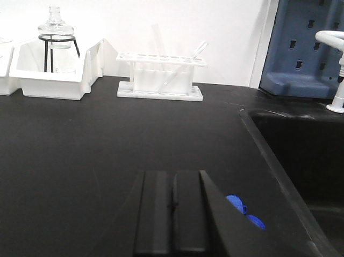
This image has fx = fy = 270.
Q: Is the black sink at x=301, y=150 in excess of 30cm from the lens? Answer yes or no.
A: yes
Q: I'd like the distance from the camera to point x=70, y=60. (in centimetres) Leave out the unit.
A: 65.5
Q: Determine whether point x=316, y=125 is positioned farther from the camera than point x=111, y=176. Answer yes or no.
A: yes
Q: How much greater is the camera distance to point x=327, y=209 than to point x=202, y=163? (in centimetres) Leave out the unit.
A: 31.5
